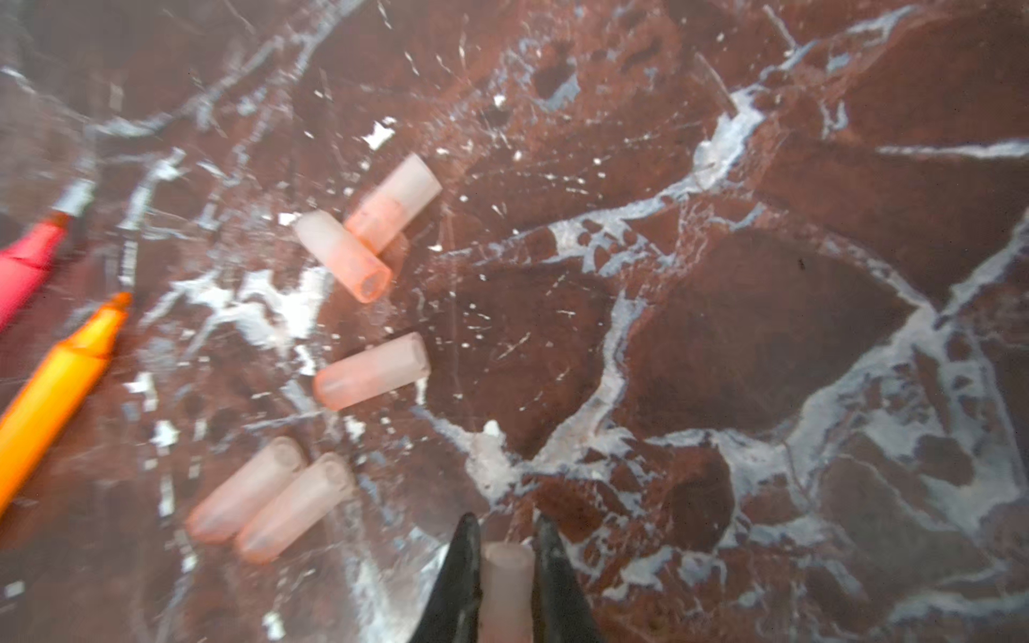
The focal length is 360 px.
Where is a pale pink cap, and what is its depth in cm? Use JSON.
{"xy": [323, 485], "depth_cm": 11.7}
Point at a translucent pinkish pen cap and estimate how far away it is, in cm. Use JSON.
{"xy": [233, 503], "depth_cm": 12.2}
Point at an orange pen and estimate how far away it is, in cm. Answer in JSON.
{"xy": [73, 367], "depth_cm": 14.4}
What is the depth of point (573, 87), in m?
0.14
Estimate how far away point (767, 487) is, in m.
0.11
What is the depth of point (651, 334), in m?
0.12
